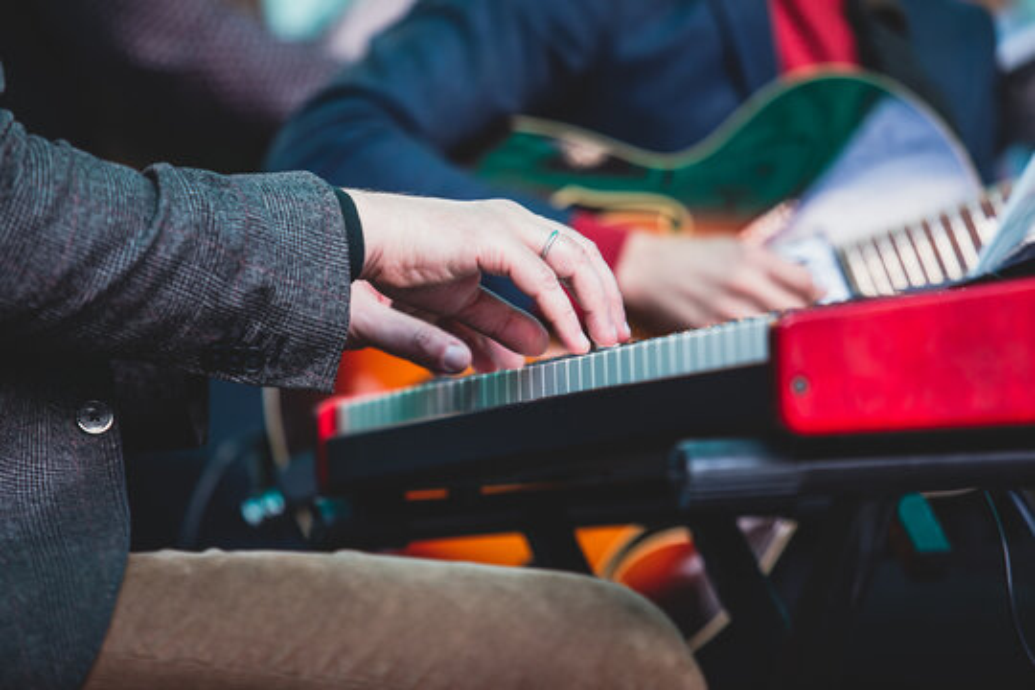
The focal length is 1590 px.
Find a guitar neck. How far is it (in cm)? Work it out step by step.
Pixel: (922, 250)
Opposite edges: (848, 280), (1001, 209)
Size in the image = √((1001 − 848)² + (280 − 209)²) = 169 px
Real size ≈ 10.7 cm
Distance from the camera = focal length × real size / size in the image = 1590 × 10.7 / 169 = 100.7 cm
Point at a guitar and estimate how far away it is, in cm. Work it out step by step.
Pixel: (750, 194)
Opposite edges: (278, 453), (934, 119)
Size in the image = √((934 − 278)² + (453 − 119)²) = 736 px
Real size ≈ 52.8 cm
Distance from the camera = focal length × real size / size in the image = 1590 × 52.8 / 736 = 114.1 cm
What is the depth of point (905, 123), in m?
1.162
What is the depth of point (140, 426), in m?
0.807
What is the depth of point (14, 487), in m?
0.694
